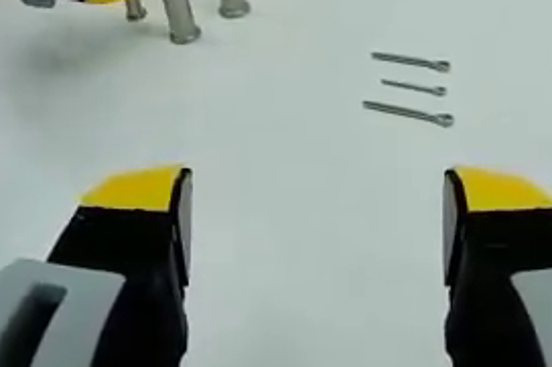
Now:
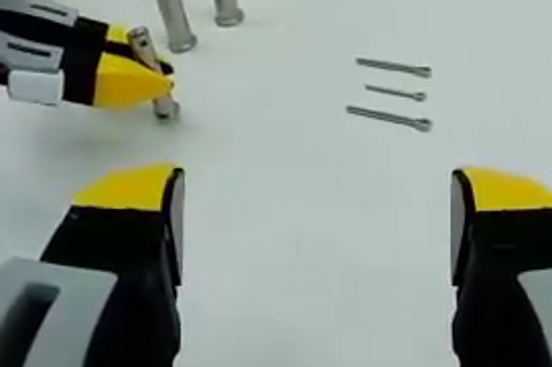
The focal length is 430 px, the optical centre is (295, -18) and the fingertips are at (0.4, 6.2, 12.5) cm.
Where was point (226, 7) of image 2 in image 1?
out of view
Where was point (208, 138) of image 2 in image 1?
[213, 129]
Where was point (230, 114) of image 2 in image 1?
[235, 106]
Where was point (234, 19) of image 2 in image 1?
[240, 10]
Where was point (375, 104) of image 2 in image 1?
[393, 99]
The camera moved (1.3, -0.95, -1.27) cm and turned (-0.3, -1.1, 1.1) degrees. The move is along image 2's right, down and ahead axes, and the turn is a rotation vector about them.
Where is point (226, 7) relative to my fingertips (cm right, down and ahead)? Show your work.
In image 1: out of view, so can't triangulate
Estimated depth ~ 36.3 cm
Right of the camera = (x - centre x) * depth / focal length = (226 - 295) * 36.3 / 430 = -5.8 cm
Down from the camera = (y - centre y) * depth / focal length = (7 - (-18)) * 36.3 / 430 = 2.1 cm
Offset = (right, down, depth) - fingertips = (-5.8, 2.1, 36.3) - (0.4, 6.2, 12.5) = (-6.2, -4.1, 23.8) cm
Between the fingers? no
